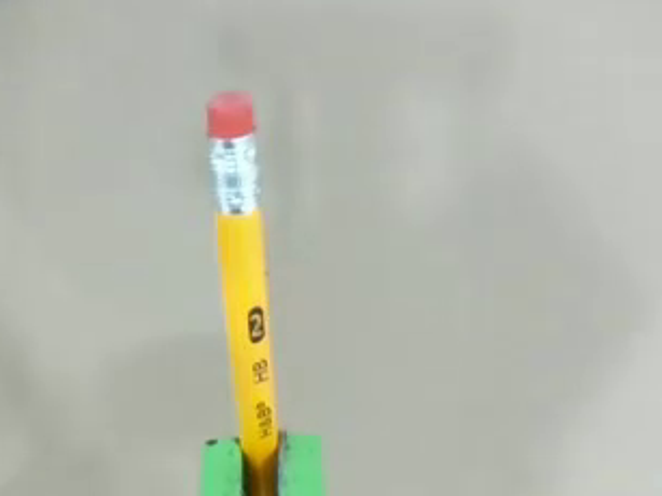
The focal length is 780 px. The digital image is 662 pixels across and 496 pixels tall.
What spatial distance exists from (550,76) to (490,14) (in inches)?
1.01

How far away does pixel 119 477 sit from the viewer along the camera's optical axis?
23.3cm

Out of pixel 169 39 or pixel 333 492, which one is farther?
pixel 333 492

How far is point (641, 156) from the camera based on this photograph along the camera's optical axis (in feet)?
0.753

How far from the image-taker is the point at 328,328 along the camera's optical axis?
23.1 cm

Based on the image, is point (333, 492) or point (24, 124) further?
point (333, 492)

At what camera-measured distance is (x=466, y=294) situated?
0.233m

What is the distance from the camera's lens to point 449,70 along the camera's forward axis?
0.728ft

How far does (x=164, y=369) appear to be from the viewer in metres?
0.230

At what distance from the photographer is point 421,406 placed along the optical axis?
0.777 feet

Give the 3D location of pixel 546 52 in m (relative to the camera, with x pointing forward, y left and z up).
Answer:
(0.223, -0.064, 0.058)

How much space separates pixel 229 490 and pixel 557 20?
168 millimetres

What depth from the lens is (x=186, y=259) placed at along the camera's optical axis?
8.87 inches

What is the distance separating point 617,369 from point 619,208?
0.052 m

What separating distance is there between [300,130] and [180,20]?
0.047 metres

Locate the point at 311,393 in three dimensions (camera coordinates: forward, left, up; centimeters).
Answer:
(23.4, 0.6, -4.4)
